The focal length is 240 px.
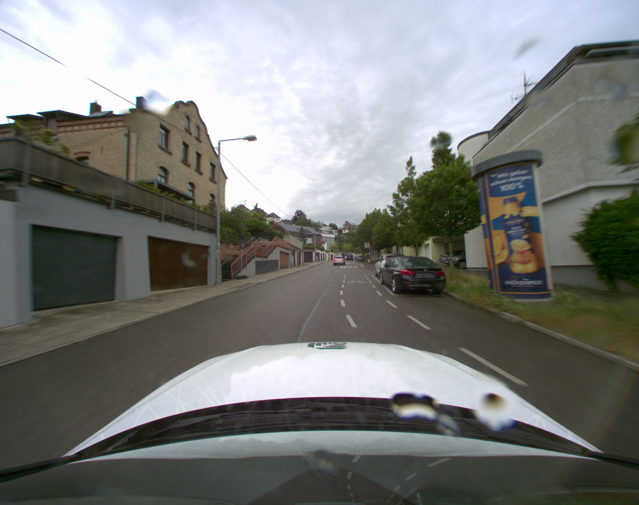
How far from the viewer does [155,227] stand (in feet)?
33.2

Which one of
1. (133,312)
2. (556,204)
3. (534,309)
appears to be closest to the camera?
(534,309)

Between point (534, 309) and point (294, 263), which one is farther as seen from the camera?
point (294, 263)

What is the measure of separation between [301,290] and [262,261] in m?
12.1

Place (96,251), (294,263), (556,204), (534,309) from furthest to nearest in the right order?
1. (294,263)
2. (556,204)
3. (96,251)
4. (534,309)

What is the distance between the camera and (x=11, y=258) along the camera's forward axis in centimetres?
569

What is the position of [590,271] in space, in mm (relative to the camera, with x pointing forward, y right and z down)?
(8128, 9070, 689)

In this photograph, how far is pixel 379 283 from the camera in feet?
39.9

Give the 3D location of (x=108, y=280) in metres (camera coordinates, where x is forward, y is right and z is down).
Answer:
(8.27, -7.44, 1.01)

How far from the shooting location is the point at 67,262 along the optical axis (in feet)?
23.2

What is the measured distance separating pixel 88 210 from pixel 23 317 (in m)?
3.37

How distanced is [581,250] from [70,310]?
52.6 ft

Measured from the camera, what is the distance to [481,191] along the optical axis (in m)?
6.93

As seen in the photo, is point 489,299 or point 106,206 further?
point 106,206

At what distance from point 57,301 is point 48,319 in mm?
1219

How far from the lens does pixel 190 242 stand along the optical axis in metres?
12.2

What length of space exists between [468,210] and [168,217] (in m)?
13.1

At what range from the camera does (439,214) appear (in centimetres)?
1034

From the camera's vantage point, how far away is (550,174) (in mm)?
9250

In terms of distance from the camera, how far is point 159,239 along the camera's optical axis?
10532mm

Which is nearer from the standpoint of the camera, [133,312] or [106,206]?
[133,312]

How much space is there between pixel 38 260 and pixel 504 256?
12498mm

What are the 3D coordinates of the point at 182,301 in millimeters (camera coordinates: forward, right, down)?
(8346, -4937, 1755)
